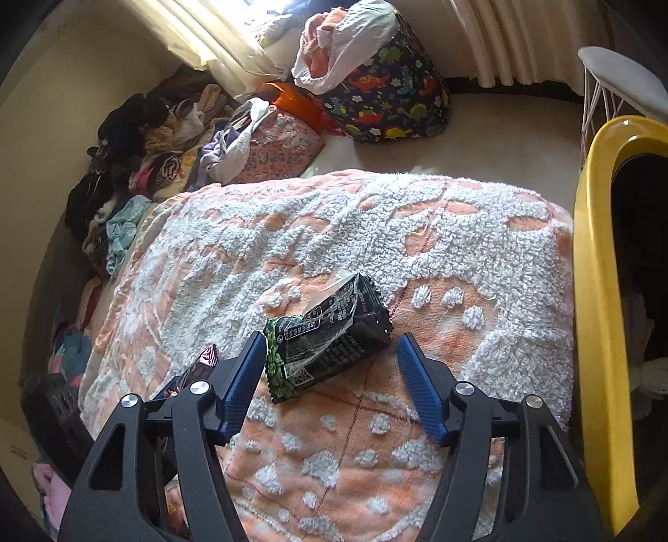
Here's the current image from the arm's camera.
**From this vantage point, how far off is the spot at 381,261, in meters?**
0.145

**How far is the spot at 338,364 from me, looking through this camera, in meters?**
0.113

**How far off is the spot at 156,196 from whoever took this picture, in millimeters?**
1214

